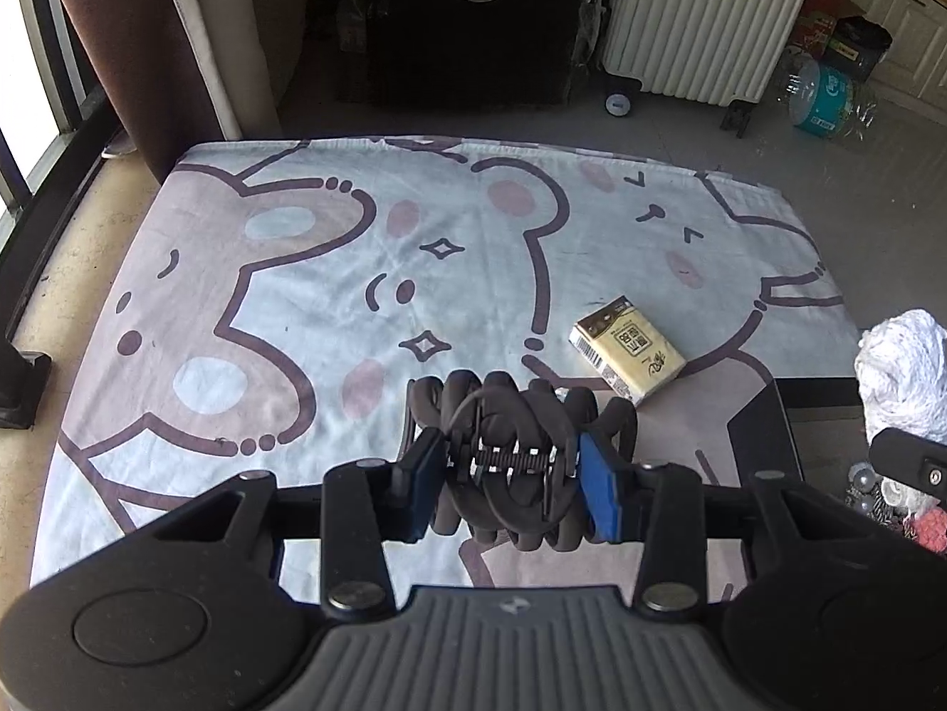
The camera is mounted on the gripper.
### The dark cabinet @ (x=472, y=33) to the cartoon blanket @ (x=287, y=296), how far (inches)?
Approximately 22.7 inches.

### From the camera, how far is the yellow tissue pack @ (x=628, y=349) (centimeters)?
Maybe 38.4 centimeters.

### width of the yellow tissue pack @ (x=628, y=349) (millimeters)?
I'd estimate 79 millimeters.

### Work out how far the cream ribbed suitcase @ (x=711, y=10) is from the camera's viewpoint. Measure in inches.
31.3 inches or so.

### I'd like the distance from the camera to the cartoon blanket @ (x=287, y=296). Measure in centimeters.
Depth: 40.3 centimeters.

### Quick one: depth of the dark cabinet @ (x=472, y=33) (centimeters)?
76.1 centimeters.

